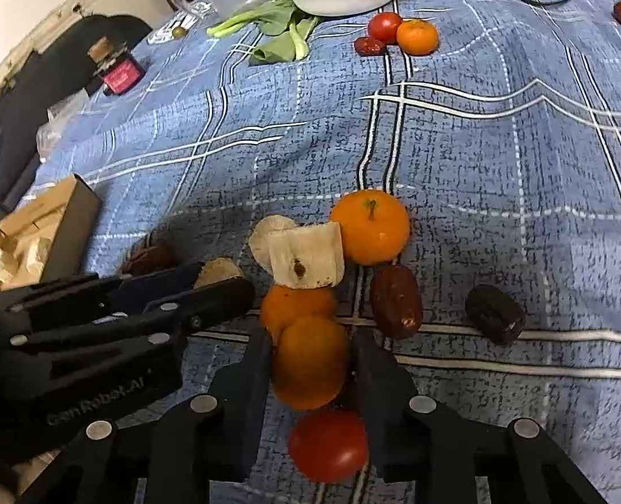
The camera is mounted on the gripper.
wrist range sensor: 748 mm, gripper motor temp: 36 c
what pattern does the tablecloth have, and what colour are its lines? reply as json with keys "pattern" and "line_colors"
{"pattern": "checked lines", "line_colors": ["white", "black"]}
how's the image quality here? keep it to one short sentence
it's a bit soft and grainy, but the main objects are easy to make out.
depth of the red tomato at <329, 444>
111 millimetres
distance camera the spot at pixel <443, 241>
152 millimetres
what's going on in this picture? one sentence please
a black robot gripper is closing around a small orange fruit on a blue cloth, with tomatoes, dried dates and other bits of food scattered around.
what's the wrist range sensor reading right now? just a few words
748 mm
Range to the spot at pixel <240, 317>?
175 millimetres
